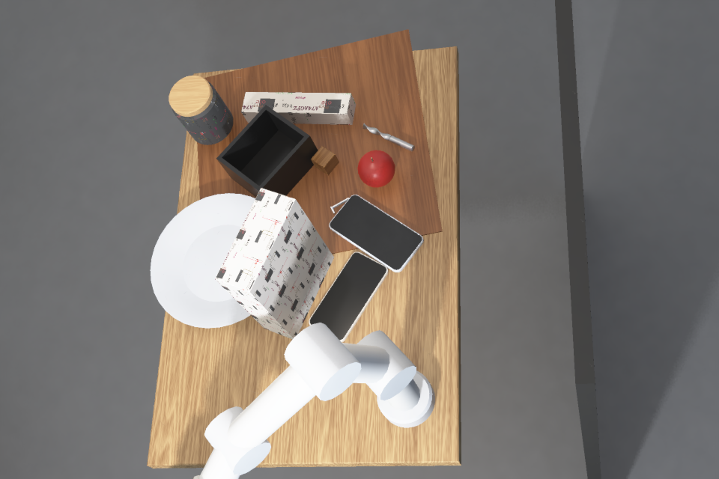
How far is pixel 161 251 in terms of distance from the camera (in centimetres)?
172.8

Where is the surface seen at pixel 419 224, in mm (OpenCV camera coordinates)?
(99, -26, 1655)

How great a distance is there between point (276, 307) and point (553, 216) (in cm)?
99.7

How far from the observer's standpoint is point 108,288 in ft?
8.251

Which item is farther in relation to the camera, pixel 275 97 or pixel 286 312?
pixel 275 97

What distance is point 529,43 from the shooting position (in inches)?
99.08

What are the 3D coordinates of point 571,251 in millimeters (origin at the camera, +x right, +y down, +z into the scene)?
(233, 13, 1091)

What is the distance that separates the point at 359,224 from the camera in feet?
5.483

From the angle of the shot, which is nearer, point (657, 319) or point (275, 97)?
point (275, 97)

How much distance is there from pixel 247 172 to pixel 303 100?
162 millimetres

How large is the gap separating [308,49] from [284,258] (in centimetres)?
129.6

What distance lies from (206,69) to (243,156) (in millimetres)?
1041

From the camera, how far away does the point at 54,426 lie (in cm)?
239.5

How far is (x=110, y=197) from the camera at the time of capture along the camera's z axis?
8.614 ft

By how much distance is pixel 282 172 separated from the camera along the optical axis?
1.685 metres

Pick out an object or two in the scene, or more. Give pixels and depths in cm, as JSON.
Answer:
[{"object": "bin", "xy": [267, 153], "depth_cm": 177.7}, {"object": "box", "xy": [302, 106], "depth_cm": 175.5}]

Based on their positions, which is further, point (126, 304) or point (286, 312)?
point (126, 304)

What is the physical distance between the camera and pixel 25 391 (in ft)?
8.045
